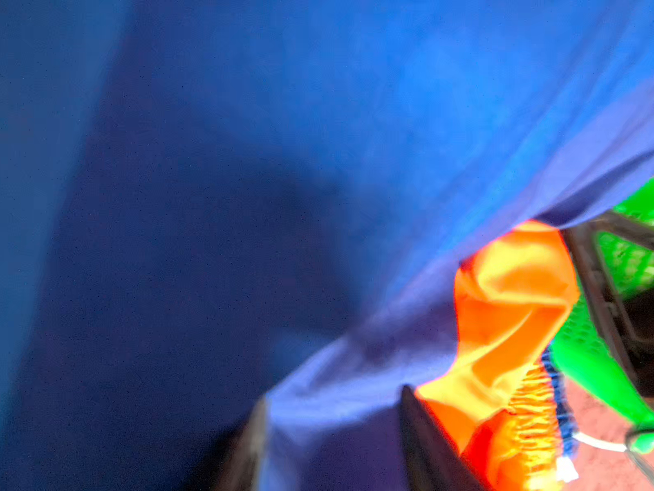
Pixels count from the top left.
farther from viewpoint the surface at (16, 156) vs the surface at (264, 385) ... the surface at (264, 385)
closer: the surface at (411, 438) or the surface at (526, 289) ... the surface at (411, 438)
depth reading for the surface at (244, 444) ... 0.072 m
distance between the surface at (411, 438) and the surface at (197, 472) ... 0.055 m
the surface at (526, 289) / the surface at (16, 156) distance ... 0.169 m
